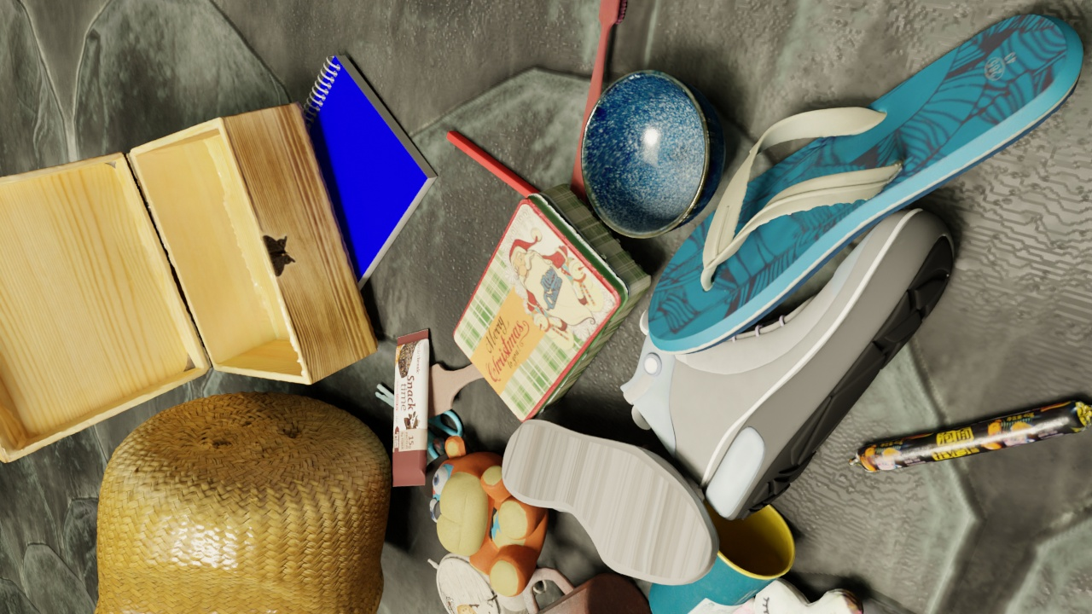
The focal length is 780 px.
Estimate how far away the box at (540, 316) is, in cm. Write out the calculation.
Edges: (600, 221), (479, 376)
True size parallel to the image plane ~ 16.5 cm
Apparent size = sqrt((600 - 479)**2 + (376 - 221)**2) = 197 px
Distance from the camera = focal length * true size / apparent size = 780 * 16.5 / 197 = 65.3 cm
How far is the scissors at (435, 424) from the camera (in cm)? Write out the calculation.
Edges: (380, 383), (439, 457)
True size parallel to the image plane ~ 10.3 cm
Apparent size = sqrt((439 - 380)**2 + (457 - 383)**2) = 95 px
Distance from the camera = focal length * true size / apparent size = 780 * 10.3 / 95 = 84.6 cm
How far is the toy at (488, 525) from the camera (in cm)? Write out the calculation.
Edges: (435, 471), (537, 560)
True size parallel to the image plane ~ 13.2 cm
Apparent size = sqrt((537 - 435)**2 + (560 - 471)**2) = 135 px
Distance from the camera = focal length * true size / apparent size = 780 * 13.2 / 135 = 76.3 cm
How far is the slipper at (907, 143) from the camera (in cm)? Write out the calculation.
Edges: (647, 326), (1071, 27)
True size parallel to the image plane ~ 31.6 cm
Apparent size = sqrt((1071 - 647)**2 + (326 - 27)**2) = 519 px
Distance from the camera = focal length * true size / apparent size = 780 * 31.6 / 519 = 47.5 cm
